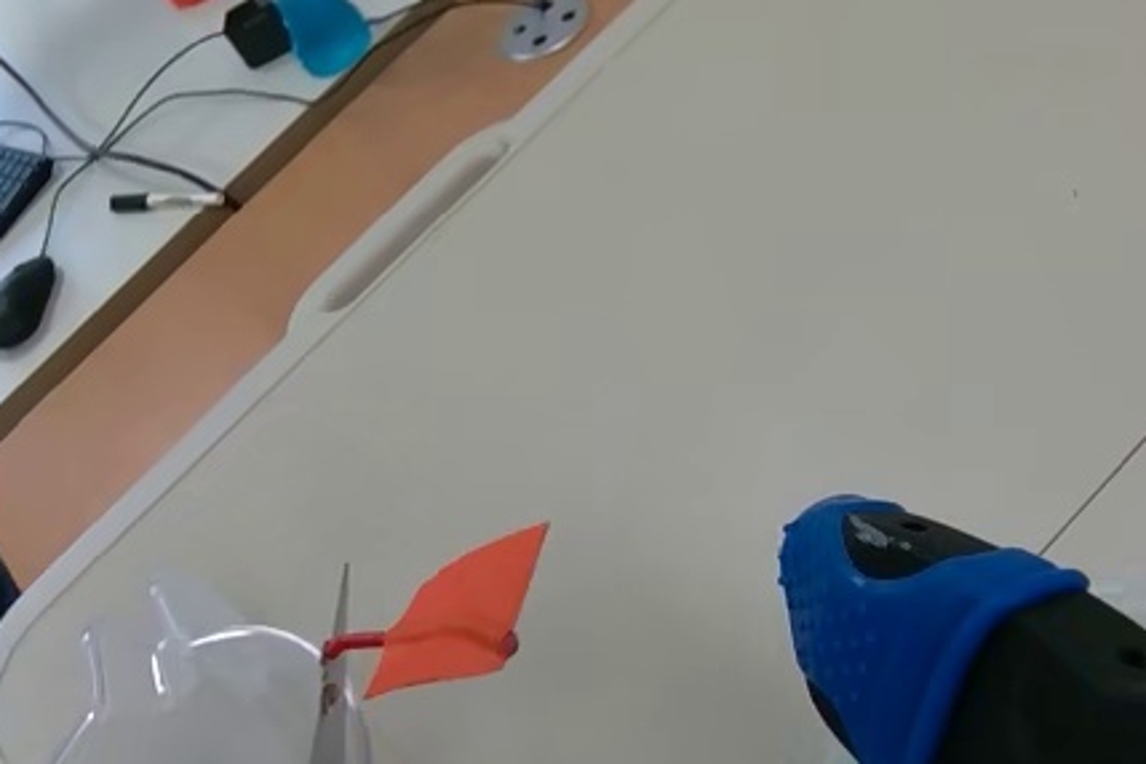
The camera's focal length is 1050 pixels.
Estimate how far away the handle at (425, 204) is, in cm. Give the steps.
True size ~ 12.7 cm
Edges: (291, 333), (507, 126)
Size in the image = sqrt((507 - 291)**2 + (333 - 126)**2) = 299 px
Distance = focal length * true size / size in the image = 1050 * 12.7 / 299 = 44.6 cm
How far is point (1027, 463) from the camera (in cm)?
27.7
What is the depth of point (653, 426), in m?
0.332
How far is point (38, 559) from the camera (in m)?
0.769
